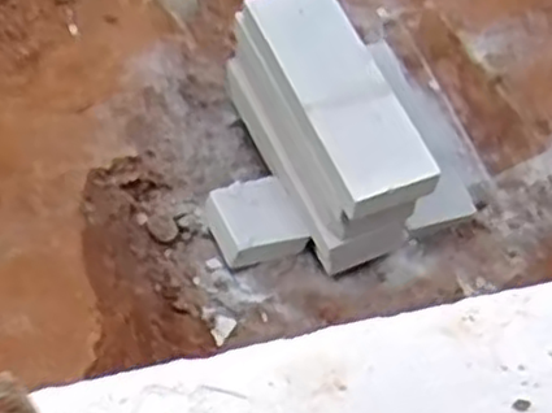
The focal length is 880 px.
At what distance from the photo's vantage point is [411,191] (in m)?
1.798

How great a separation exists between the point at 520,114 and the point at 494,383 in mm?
2150

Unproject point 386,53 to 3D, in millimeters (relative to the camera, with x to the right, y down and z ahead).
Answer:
(305, -420, 2472)

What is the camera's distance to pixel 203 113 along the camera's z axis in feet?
7.375

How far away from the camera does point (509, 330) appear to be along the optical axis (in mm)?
420

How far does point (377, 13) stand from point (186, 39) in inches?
22.15

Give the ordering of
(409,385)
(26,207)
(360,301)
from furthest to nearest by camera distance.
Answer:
(360,301), (26,207), (409,385)

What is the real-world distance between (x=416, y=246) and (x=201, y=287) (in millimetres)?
551

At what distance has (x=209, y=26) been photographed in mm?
2494

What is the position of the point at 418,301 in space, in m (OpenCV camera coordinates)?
(0.345, 0.231, 2.111)

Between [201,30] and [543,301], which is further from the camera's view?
[201,30]

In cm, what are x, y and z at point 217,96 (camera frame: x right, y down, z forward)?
(-15.3, -28.4, 231.5)

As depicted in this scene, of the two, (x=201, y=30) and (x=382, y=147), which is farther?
(x=201, y=30)

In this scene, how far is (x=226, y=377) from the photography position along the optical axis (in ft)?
1.344

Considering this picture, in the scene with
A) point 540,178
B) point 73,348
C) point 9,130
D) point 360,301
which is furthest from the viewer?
point 540,178

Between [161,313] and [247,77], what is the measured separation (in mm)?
629

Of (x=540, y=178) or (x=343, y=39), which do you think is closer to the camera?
(x=343, y=39)

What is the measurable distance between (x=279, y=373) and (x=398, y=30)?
225.2 centimetres

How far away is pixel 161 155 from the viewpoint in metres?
2.034

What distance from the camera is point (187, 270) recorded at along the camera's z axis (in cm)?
199.4

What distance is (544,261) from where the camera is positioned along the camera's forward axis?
2.223m

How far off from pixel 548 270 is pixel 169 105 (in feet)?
3.378

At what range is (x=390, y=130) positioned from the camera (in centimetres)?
182.7
